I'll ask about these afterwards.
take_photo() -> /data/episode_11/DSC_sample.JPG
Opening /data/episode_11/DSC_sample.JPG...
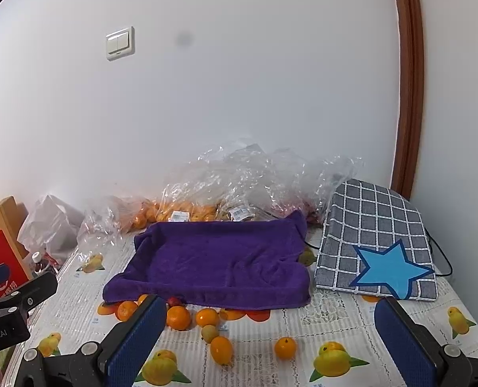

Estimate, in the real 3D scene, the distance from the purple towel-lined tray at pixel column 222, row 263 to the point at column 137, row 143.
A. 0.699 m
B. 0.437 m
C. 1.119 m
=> B.
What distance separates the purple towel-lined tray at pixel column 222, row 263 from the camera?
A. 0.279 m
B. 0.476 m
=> B.
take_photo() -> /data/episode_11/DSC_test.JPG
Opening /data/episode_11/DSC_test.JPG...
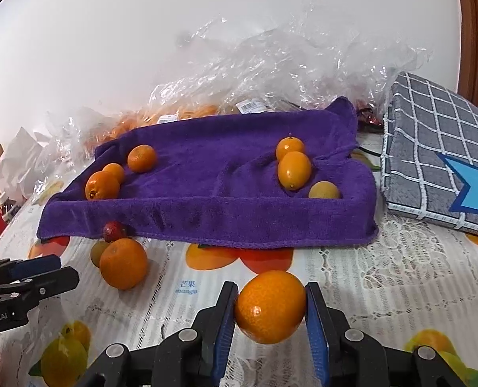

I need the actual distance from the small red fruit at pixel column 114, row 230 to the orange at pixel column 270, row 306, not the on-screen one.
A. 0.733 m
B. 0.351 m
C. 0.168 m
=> C.
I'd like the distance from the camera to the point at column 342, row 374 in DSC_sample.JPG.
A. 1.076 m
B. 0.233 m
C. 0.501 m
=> B.
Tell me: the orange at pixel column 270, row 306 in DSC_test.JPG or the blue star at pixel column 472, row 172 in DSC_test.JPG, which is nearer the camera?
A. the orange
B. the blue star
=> A.
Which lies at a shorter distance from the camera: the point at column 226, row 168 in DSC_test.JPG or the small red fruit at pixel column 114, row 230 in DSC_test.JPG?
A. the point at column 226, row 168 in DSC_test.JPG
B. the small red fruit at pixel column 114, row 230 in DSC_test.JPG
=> B.
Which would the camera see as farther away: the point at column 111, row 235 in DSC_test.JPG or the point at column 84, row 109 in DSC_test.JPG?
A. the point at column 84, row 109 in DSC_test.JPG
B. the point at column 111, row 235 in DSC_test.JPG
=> A.
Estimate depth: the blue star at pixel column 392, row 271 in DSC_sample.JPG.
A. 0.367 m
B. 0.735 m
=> A.
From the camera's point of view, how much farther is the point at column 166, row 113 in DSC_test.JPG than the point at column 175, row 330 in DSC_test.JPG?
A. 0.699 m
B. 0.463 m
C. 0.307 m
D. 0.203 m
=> C.
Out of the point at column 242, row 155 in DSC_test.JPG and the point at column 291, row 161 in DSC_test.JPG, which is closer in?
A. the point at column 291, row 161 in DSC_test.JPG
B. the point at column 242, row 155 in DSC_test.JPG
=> A.
